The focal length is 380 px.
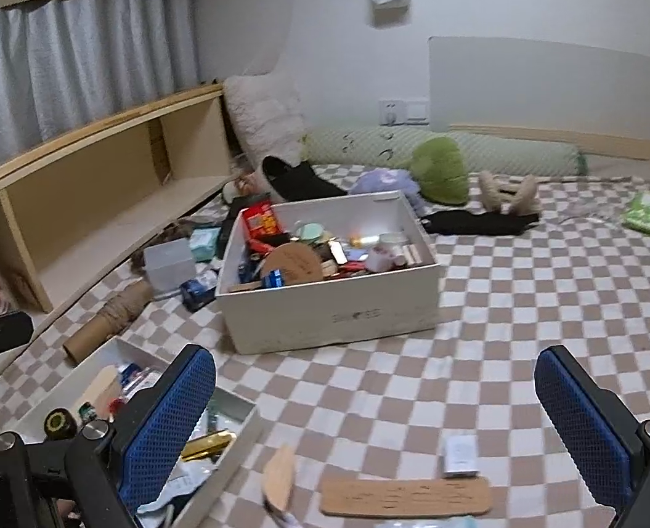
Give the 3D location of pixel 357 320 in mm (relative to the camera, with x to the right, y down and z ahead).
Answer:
(44, 79, 526)

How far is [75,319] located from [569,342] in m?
0.837

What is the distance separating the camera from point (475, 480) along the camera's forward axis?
31.6cm

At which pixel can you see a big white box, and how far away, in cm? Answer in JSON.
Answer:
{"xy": [337, 321], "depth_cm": 52.5}

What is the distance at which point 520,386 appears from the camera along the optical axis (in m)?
0.413

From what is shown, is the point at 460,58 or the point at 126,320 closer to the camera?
the point at 126,320

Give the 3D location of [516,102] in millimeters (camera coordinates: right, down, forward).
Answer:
(597, -512, 1017)

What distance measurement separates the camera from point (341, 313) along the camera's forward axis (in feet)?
1.700

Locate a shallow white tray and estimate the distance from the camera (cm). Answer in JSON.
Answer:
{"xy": [226, 463], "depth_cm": 35.1}

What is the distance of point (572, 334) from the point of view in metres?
0.461

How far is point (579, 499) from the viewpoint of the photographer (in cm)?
26.3

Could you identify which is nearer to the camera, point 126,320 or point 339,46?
point 126,320

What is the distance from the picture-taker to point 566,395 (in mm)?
80

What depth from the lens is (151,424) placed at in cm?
7.7

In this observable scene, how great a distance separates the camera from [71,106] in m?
0.824

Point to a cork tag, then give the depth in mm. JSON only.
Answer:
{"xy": [405, 496], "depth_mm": 321}

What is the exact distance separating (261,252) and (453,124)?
2.740ft

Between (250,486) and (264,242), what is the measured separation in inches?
16.36

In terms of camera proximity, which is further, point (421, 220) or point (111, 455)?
point (421, 220)

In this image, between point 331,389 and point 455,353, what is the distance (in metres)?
0.174

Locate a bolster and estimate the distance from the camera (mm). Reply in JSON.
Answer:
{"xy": [517, 156], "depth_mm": 986}

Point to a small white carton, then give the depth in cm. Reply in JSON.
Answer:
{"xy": [461, 454], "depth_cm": 33.5}
